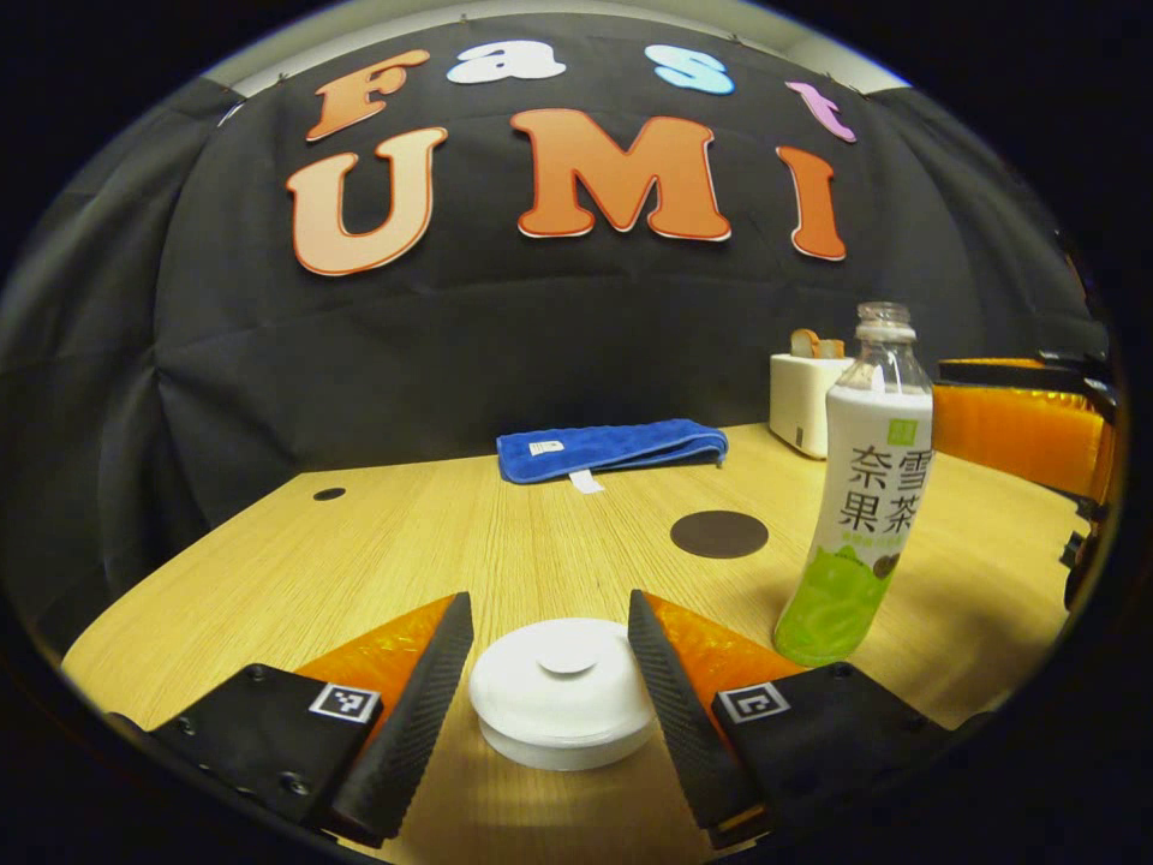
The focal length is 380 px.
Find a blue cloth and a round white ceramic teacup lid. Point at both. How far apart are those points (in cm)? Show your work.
Blue cloth: at (670, 440), depth ≈ 56.1 cm
Round white ceramic teacup lid: at (559, 695), depth ≈ 11.0 cm
Gap in the image plane ≈ 21.2 cm
Depth gap = 56.1 - 11.0 = 45.1 cm
Total distance = sqrt(gap in the image plane^2 + depth gap^2) = sqrt(21.2^2 + 45.1^2) = 49.8 cm
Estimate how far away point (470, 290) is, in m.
0.585
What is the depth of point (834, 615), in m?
0.129
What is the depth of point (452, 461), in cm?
69.5
